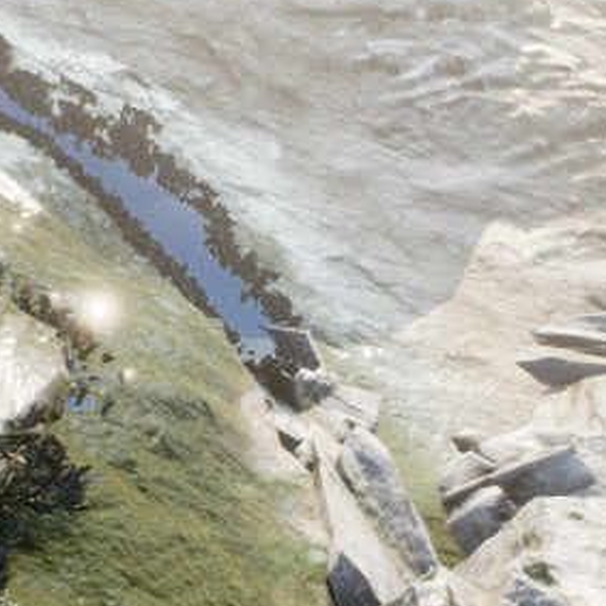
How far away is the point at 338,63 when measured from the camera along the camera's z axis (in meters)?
32.7

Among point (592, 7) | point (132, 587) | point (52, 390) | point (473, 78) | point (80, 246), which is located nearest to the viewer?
point (132, 587)

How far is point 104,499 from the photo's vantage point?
23.8ft

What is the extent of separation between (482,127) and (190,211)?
18621 millimetres

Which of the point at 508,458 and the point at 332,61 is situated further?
the point at 332,61

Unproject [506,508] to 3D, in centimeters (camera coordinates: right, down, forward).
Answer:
(388, 393, 1282)

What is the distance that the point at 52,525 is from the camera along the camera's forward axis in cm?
654

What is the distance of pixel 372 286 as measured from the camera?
21.0 meters

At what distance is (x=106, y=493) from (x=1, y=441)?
1302 millimetres

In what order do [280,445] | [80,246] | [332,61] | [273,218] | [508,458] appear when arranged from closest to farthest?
[280,445], [80,246], [508,458], [273,218], [332,61]

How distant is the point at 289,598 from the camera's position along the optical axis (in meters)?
8.38

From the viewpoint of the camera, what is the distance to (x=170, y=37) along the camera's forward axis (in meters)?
27.8

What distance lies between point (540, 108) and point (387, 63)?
8.24 m

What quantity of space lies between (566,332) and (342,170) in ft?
34.1

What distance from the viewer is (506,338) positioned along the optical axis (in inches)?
846

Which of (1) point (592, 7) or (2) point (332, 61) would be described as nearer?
(2) point (332, 61)

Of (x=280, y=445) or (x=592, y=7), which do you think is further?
(x=592, y=7)

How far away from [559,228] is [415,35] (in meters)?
13.7

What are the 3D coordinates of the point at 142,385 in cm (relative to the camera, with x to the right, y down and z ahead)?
(-219, 116, 942)

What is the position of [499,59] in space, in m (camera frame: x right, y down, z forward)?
(10.76, -13.17, 38.38)

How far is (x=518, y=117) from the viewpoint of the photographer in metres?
33.8

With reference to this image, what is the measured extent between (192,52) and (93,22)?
3783 mm

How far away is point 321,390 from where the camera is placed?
14480 mm
